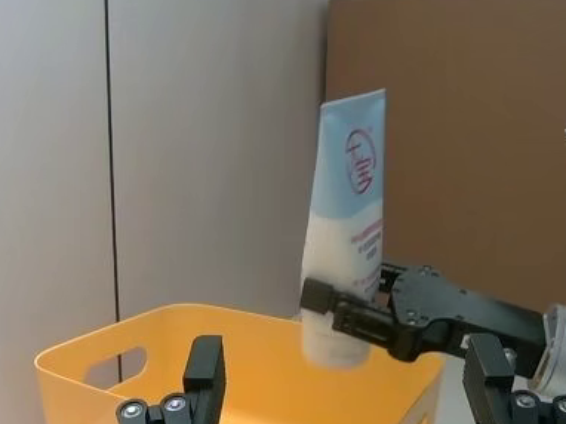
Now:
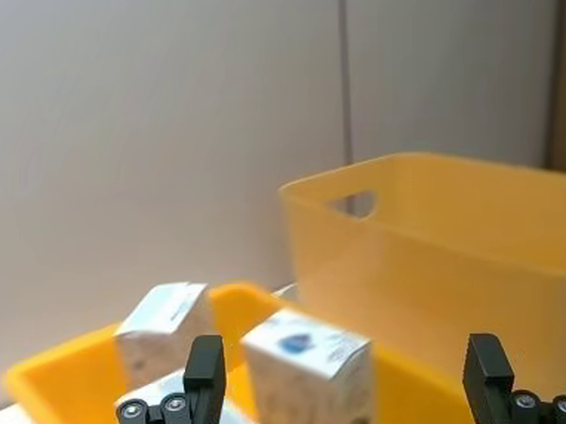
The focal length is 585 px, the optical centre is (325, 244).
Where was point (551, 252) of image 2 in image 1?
[323, 402]
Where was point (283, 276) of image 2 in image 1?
out of view
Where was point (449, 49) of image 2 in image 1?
[220, 198]
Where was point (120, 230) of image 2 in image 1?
out of view
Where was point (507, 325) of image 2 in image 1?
out of view
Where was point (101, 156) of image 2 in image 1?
out of view
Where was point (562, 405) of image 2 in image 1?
on the gripper
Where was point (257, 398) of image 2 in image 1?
out of view
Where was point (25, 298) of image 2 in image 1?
out of view
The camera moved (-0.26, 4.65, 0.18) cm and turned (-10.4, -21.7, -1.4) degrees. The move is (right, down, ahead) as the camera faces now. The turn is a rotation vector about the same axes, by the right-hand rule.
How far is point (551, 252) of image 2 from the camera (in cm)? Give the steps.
Same point in image 1: (323, 402)
Lens distortion: small
Without the rotation = (323, 402) rotated by (10.4, 21.7, 1.4) degrees = (549, 301)
Disparity in y = 301 - 252 = 49 px
Pixels from centre = 301 - 244 = 57 px
Depth = (focal length * move down - pixels from centre * move ahead) / disparity = (585 * 4.65 - 57 * 0.18) / 49 = (2720.25 - 10.26) / 49 = 2709.99 / 49 = 55.3 cm
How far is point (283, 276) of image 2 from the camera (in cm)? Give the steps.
Same point in image 1: out of view, so can't triangulate
Depth ≈ 60.9 cm
